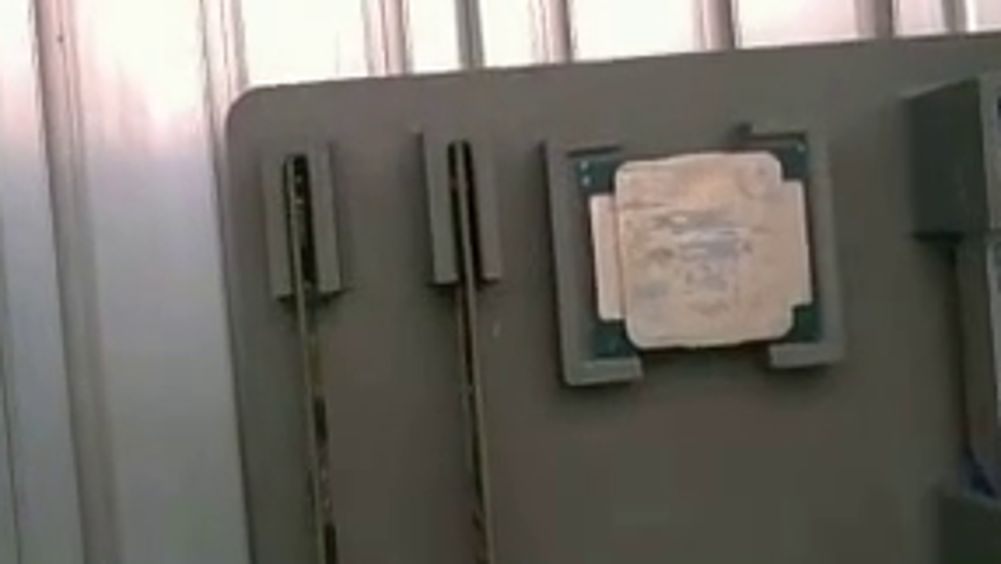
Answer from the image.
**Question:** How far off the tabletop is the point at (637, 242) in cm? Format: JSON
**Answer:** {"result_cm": 2.2}

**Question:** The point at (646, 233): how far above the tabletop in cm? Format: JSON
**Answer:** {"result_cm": 2.2}

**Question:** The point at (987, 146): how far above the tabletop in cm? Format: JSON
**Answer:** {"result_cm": 4.5}

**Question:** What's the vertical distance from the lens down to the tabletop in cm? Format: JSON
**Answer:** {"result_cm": 33.1}

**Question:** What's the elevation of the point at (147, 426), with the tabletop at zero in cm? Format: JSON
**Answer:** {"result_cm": 0.0}

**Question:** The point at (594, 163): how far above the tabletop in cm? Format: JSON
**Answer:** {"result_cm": 1.9}

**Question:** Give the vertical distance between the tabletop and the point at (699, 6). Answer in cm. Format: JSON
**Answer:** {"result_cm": 0.0}

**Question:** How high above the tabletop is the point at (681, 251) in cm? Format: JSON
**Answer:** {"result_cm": 2.2}

